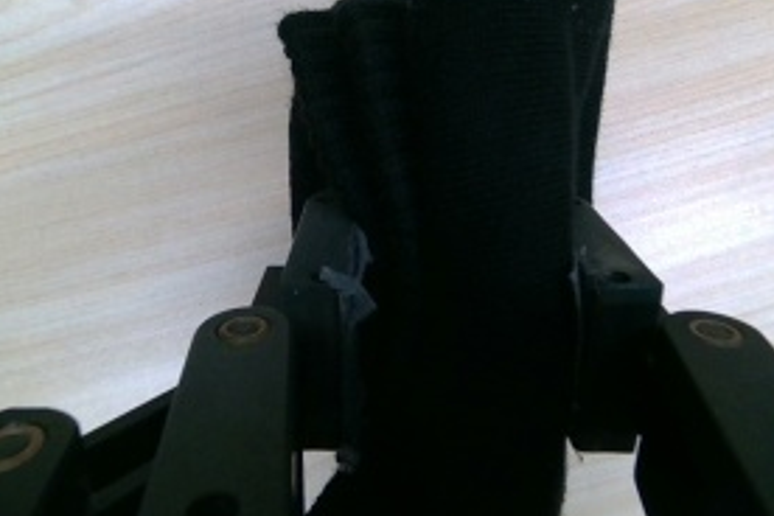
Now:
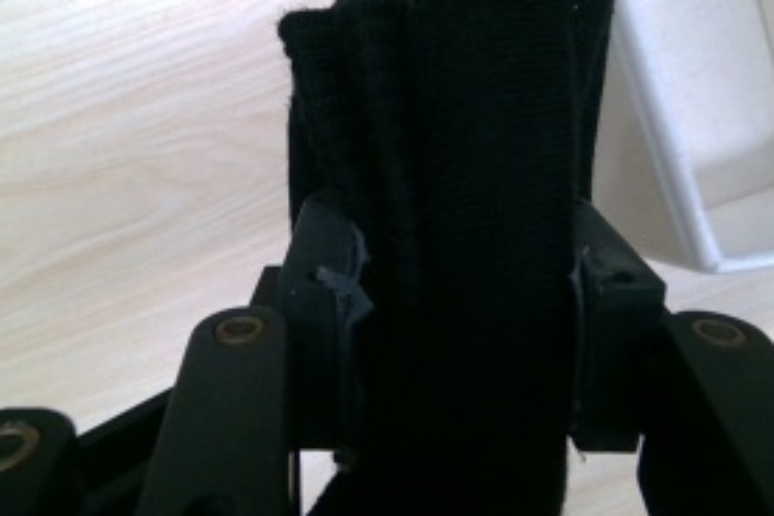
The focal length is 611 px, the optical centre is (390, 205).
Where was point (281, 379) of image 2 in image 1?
on the gripper
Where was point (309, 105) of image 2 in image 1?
on the gripper
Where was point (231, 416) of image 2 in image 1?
on the gripper
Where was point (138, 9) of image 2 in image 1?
out of view
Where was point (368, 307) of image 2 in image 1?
on the gripper
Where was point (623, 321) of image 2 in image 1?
on the gripper
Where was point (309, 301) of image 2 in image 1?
on the gripper
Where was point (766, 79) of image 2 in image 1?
out of view
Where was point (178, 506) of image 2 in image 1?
on the gripper
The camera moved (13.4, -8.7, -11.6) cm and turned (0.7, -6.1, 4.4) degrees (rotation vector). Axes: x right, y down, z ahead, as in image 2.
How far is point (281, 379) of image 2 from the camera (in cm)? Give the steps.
In image 1: it moves with the camera, so can't triangulate
Depth ≈ 6.5 cm
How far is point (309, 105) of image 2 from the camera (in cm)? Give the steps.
In image 1: it moves with the camera, so can't triangulate
Depth ≈ 9.0 cm
